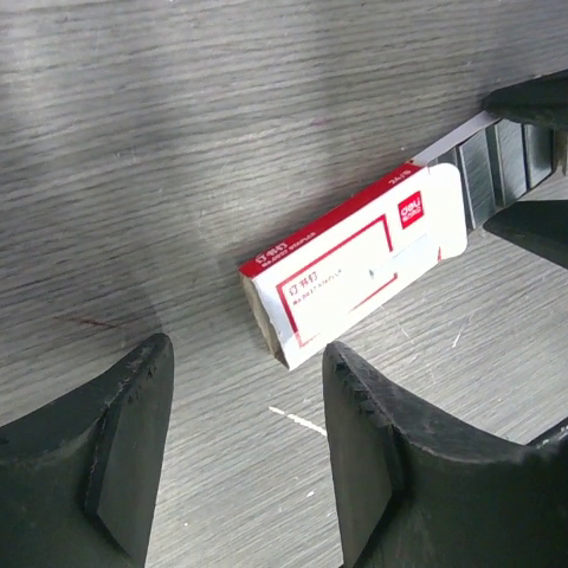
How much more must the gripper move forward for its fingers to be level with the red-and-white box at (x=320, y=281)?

~19 mm.

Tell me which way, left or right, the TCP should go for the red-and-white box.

Right.

